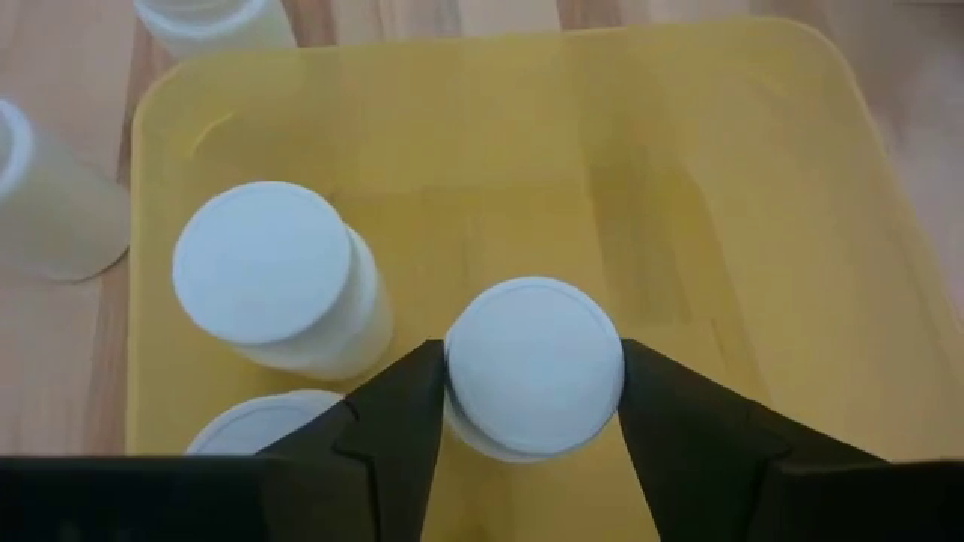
would the pill bottle at pixel [533, 366] be more than 0.6 in across
Return a boolean.
Answer:
true
Depth reading at the pill bottle at pixel [533, 366]? Tell me briefly.
Answer:
I'd estimate 3.8 in.
